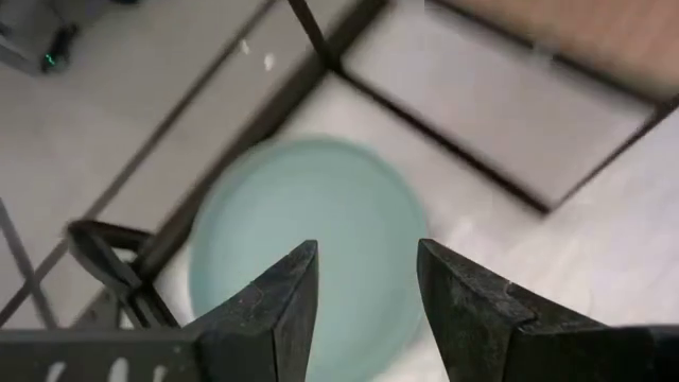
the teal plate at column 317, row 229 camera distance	0.30 meters
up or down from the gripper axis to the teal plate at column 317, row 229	down
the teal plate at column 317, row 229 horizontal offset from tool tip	left by 0.03 meters
